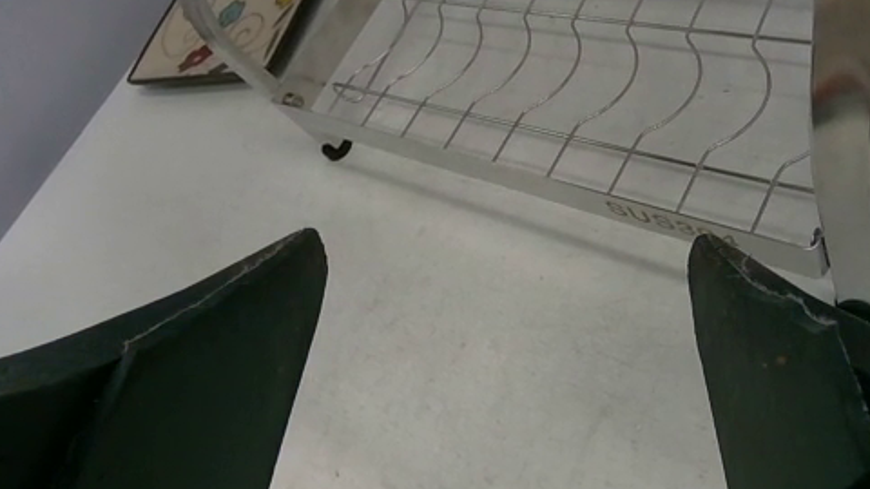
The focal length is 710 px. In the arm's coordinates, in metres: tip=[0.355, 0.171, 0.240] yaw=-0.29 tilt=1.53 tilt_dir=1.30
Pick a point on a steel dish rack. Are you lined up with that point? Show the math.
Steel dish rack: pixel (626, 15)
Where the gripper would land if lowered straight down: (730, 483)
Error right in the picture ≈ -0.021 m
Error up in the picture ≈ 0.300 m
Picture right, in the arm's axes = (cos(yaw), sin(yaw)) = (cos(-0.29), sin(-0.29)) = (0.958, -0.286)
Picture up, in the arm's axes = (-sin(yaw), cos(yaw)) = (0.286, 0.958)
Move = error right · picture right + error up · picture up = -0.021 · (0.958, -0.286) + 0.300 · (0.286, 0.958) = (0.066, 0.293) m
New position = tip + move = (0.355, 0.171) + (0.066, 0.293) = (0.421, 0.464) m
Distance to move = √(0.066² + 0.293²) = 0.300 m
Lined up (within 0.02 m)? 0.300 ≥ 0.02, so no
